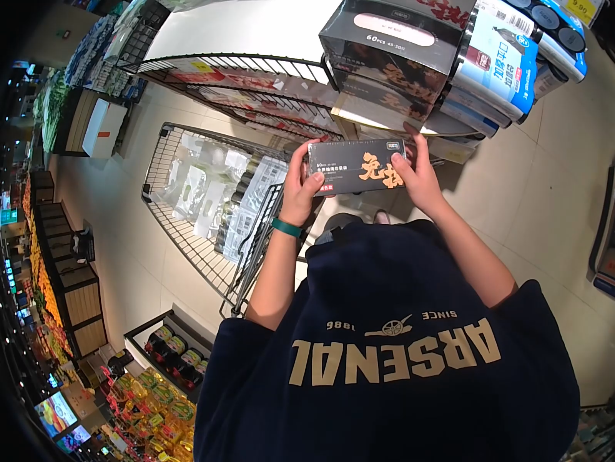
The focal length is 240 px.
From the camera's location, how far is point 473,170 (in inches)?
43.27

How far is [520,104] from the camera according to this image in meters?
0.17

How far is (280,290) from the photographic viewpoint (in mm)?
390

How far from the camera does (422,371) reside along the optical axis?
16.9 centimetres

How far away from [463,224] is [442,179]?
37.91 inches

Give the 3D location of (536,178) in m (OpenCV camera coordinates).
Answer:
(1.426, -0.344, 0.931)

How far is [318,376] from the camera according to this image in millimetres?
192

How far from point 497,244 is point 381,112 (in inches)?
50.71

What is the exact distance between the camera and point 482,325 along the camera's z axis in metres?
0.19

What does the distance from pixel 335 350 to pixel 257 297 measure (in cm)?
20.6

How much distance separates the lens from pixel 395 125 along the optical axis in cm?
35.9

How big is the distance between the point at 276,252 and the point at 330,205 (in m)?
1.01

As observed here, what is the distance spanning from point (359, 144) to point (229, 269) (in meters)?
0.64

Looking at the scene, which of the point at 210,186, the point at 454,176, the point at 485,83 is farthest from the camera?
the point at 454,176

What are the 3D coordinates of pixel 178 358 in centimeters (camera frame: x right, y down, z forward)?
(-106.1, 99.7, 148.4)

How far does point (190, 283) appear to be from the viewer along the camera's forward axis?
159.4 cm

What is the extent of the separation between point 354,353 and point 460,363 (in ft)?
0.34

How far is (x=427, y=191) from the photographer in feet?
1.13

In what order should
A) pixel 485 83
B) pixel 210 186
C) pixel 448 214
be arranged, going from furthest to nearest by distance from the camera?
pixel 210 186
pixel 448 214
pixel 485 83

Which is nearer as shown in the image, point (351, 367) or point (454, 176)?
point (351, 367)

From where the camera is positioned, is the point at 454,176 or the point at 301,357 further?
the point at 454,176

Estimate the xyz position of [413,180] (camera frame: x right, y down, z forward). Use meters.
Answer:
(0.169, -0.082, 0.348)

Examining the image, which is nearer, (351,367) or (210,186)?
(351,367)
